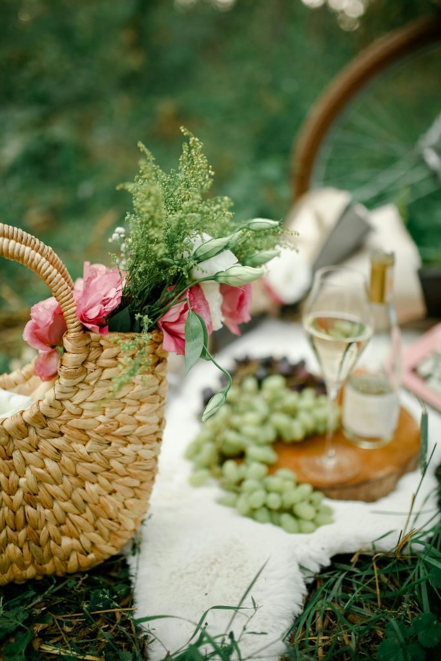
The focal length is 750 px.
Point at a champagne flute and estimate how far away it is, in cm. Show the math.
Position in the image: (335, 357)
Opposite edges: (329, 485), (339, 268)
Size in the image = √((339 - 329)² + (485 - 268)²) = 217 px
Physical size ≈ 22.1 cm
Distance = focal length × physical size / size in the image = 750 × 22.1 / 217 = 76.4 cm
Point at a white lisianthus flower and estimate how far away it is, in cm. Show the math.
Position in the image: (211, 284)
Opposite edges: (208, 234), (217, 330)
Size in the image = √((217 - 208)² + (330 - 234)²) = 96 px
Physical size ≈ 8.1 cm
Distance = focal length × physical size / size in the image = 750 × 8.1 / 96 = 63.3 cm
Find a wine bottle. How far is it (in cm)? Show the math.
Position in the image: (376, 367)
Opposite edges: (368, 447), (388, 252)
Size in the image = √((388 - 368)² + (447 - 252)²) = 196 px
Physical size ≈ 21.8 cm
Distance = focal length × physical size / size in the image = 750 × 21.8 / 196 = 83.4 cm
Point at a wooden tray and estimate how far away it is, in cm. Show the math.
Position in the image: (371, 461)
Opposite edges: (271, 470), (418, 456)
Size in the image = √((418 - 271)² + (470 - 456)²) = 148 px
Physical size ≈ 16.1 cm
Distance = focal length × physical size / size in the image = 750 × 16.1 / 148 = 81.6 cm
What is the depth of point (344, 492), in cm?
79.2
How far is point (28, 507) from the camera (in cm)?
65.3
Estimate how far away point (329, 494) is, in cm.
79.2
